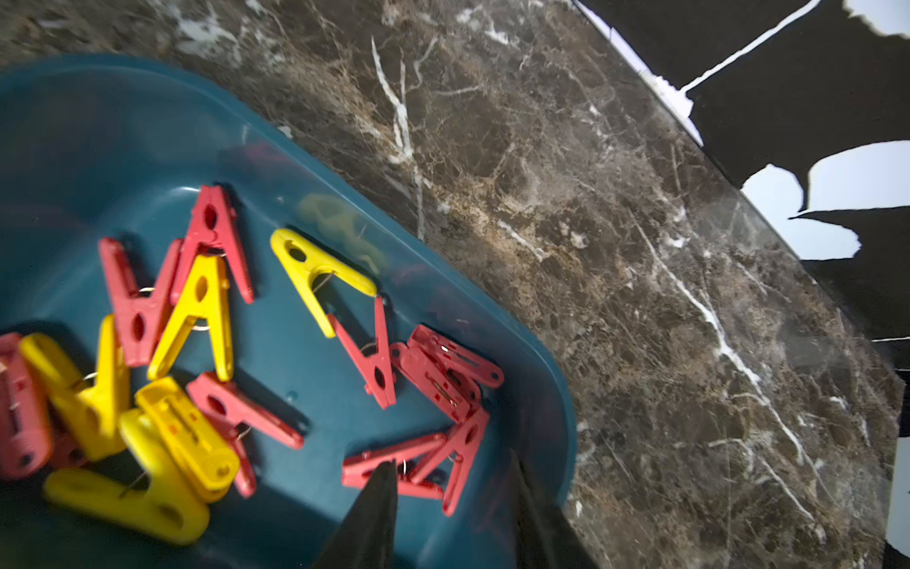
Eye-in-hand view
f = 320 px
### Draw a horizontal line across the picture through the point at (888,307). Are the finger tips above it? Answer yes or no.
no

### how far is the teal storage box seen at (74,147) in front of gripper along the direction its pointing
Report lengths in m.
approximately 0.065 m

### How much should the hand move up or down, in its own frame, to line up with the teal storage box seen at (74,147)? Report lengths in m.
up by 0.080 m

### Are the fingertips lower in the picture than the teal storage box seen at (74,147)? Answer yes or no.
yes

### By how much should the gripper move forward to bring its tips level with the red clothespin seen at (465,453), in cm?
approximately 6.1 cm

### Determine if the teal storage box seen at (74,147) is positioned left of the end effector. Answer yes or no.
yes

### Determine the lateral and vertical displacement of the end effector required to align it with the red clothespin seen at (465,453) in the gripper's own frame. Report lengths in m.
right by 0.007 m / down by 0.069 m

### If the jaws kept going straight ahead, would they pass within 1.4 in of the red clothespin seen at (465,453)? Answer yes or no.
no

